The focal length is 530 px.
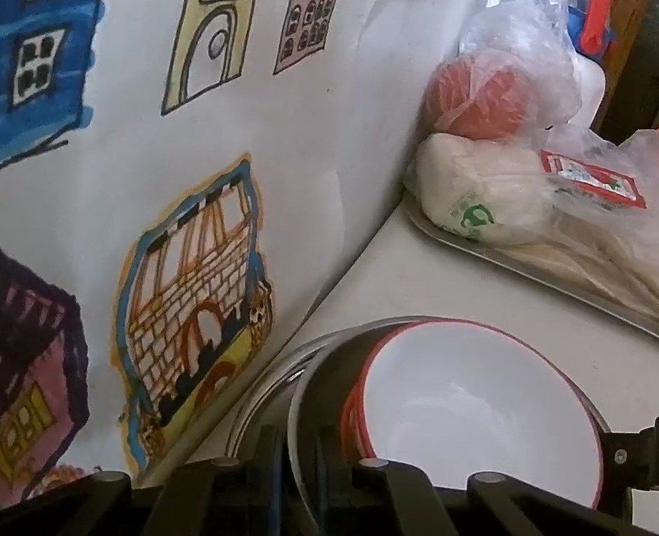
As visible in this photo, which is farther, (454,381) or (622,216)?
(622,216)

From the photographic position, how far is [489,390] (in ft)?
0.59

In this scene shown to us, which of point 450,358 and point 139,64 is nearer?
point 139,64

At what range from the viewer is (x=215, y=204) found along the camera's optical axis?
5.98 inches

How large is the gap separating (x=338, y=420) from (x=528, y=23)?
0.33m

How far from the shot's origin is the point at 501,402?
0.589 ft

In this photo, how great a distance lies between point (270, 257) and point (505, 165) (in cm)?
20.4

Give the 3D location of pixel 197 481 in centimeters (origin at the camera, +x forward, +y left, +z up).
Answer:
(9.1, 2.4, -3.9)

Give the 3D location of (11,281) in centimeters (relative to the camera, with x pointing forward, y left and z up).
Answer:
(8.5, 5.8, -0.2)

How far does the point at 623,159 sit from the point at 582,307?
123 mm

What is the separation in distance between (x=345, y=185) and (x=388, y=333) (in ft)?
0.37

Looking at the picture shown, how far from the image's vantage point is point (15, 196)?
0.08m

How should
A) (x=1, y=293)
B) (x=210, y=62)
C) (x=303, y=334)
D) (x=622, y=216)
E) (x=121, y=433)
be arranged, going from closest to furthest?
(x=1, y=293) → (x=210, y=62) → (x=121, y=433) → (x=303, y=334) → (x=622, y=216)

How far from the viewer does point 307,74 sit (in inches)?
6.82

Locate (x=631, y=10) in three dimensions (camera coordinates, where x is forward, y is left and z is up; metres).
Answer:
(0.407, -0.288, 0.249)

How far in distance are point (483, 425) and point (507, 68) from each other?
263 mm

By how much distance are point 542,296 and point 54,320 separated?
1.051 ft

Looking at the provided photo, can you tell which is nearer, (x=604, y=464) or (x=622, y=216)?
(x=604, y=464)

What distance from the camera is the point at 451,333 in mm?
184

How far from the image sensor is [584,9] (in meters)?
0.35

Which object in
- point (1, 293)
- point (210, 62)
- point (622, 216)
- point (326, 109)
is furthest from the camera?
point (622, 216)

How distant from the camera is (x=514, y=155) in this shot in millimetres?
344

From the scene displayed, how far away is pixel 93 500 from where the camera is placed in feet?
0.25
